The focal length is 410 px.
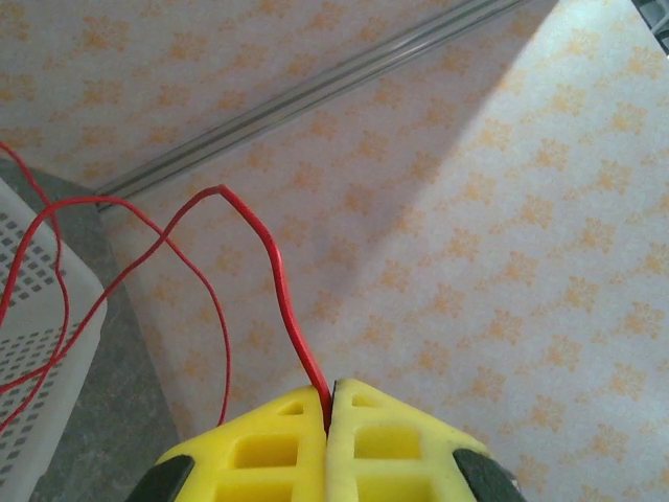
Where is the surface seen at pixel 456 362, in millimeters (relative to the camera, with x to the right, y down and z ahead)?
(200, 174, 648)

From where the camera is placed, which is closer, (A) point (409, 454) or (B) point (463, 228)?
(A) point (409, 454)

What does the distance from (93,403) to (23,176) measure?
321mm

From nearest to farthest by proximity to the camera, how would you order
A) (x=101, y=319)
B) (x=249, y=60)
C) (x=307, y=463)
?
(x=307, y=463)
(x=101, y=319)
(x=249, y=60)

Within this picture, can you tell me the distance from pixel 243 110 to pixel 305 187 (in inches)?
6.54

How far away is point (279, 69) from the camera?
0.630 metres

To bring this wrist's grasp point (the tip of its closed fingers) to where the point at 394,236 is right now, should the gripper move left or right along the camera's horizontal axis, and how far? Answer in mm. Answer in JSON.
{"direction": "right", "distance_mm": 106}

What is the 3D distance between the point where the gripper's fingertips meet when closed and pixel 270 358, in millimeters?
621

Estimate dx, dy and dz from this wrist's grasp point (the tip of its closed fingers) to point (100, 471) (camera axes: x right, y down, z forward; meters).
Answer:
(-0.263, 0.216, 0.373)

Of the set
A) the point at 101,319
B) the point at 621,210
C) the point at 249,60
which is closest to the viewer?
the point at 101,319

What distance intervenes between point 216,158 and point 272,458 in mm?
712

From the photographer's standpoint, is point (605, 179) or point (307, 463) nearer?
point (307, 463)

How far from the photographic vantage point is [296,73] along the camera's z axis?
65.5 cm

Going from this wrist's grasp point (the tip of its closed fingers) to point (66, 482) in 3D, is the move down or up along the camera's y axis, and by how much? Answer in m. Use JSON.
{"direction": "down", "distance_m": 0.203}

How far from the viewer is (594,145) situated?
643 millimetres

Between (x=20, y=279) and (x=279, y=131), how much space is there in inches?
17.82

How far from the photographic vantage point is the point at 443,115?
683 mm

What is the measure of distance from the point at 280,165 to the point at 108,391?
1.409ft

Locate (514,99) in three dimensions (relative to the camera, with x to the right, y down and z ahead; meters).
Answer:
(0.303, -0.249, 0.668)

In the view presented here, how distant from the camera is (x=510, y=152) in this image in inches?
26.07

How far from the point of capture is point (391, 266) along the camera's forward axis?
2.214 feet

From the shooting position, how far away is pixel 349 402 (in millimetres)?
80

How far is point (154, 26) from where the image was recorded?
0.461 meters

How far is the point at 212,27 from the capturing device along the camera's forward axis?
0.497 meters

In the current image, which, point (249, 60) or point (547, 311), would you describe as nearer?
point (249, 60)

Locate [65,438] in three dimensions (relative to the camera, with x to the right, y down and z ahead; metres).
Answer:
(-0.286, 0.202, 0.440)

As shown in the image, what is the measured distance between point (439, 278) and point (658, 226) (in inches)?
13.15
